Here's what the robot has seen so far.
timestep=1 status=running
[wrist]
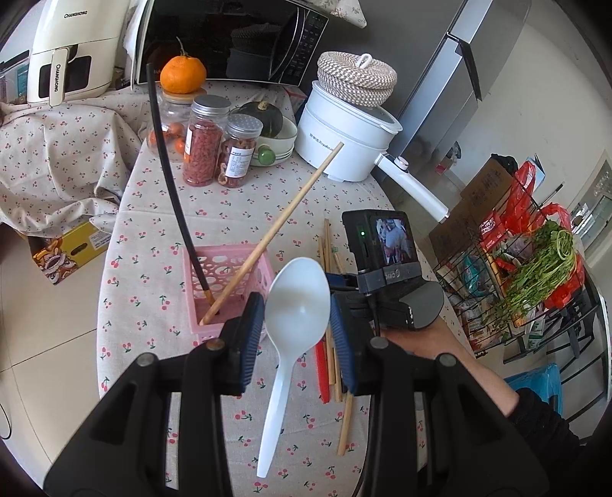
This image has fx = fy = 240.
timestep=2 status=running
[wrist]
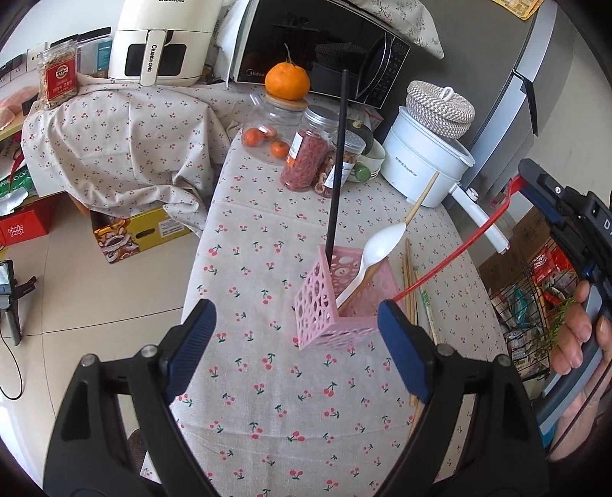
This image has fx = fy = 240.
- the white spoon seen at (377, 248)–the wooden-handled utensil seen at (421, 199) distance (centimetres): 7.7
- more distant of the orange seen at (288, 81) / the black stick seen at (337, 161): orange
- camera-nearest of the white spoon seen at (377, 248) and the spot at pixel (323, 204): white spoon seen at (377, 248)
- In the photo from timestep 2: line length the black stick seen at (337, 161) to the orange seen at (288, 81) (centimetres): 28.2
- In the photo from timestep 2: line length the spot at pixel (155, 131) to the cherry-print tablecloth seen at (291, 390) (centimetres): 50.5
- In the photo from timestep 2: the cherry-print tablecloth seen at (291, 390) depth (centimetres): 20.7
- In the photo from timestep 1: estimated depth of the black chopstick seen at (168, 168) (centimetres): 13.0
